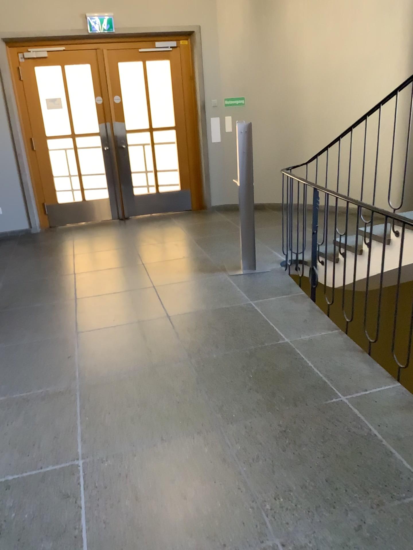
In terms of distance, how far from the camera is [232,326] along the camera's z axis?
334 cm

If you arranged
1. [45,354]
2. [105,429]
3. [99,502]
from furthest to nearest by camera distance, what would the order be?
1. [45,354]
2. [105,429]
3. [99,502]

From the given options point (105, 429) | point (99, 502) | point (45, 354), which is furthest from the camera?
point (45, 354)

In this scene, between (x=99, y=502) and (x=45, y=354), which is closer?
(x=99, y=502)

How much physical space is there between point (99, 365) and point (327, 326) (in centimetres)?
157

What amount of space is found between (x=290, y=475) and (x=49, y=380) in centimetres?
155

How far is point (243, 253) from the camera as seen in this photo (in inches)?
170

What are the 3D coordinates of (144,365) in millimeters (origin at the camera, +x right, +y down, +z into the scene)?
(-388, 609, 2912)

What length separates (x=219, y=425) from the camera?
91.6 inches

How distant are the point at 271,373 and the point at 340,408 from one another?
0.47 m

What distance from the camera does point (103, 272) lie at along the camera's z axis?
4570mm

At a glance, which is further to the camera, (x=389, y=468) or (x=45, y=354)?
(x=45, y=354)

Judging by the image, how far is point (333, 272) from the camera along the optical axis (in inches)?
132

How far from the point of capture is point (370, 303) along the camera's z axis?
9.28 ft

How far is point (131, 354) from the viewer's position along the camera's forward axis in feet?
9.99

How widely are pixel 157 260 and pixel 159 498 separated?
312 cm

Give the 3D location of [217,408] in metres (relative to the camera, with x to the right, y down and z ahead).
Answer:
(0.06, 0.74, 2.46)

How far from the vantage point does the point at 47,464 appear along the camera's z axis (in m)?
2.15

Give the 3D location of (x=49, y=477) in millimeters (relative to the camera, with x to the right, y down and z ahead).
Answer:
(-700, 934, 2068)

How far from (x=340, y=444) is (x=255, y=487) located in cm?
47

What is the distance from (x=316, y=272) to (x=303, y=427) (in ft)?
5.07

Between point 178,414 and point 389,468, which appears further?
point 178,414

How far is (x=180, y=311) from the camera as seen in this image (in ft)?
11.9
